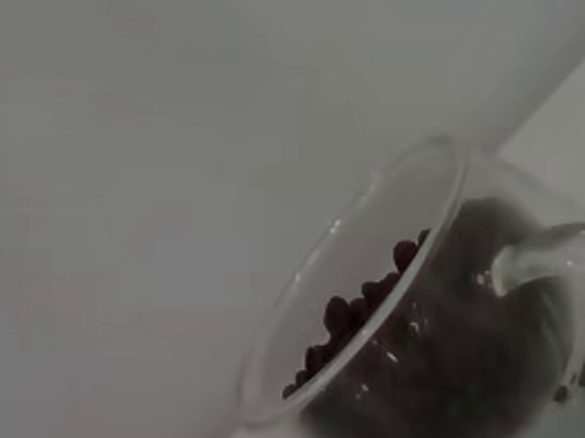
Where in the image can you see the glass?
(491,364)

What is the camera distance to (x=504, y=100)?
1.772 feet

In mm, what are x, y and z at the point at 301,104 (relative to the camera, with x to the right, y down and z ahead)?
(4, -46, 545)

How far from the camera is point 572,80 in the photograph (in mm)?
509

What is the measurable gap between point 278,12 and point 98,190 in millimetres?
106

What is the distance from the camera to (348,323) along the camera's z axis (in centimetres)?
34.1

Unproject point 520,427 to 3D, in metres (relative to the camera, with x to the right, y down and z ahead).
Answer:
(0.052, 0.048, 0.317)

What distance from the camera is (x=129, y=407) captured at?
60.2 centimetres

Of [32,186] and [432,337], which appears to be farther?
[32,186]

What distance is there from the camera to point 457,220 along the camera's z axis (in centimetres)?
29.7

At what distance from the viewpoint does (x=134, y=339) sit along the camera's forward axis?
589 millimetres

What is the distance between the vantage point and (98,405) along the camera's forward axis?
0.60m

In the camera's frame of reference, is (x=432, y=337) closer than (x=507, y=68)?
Yes

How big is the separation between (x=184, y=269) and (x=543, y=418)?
0.28m

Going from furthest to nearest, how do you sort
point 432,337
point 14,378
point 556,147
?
1. point 14,378
2. point 556,147
3. point 432,337

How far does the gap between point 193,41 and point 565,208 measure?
0.563ft

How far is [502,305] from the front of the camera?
296mm

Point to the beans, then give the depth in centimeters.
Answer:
(400, 342), 29.6 centimeters

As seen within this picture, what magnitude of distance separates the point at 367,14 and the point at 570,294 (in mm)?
247
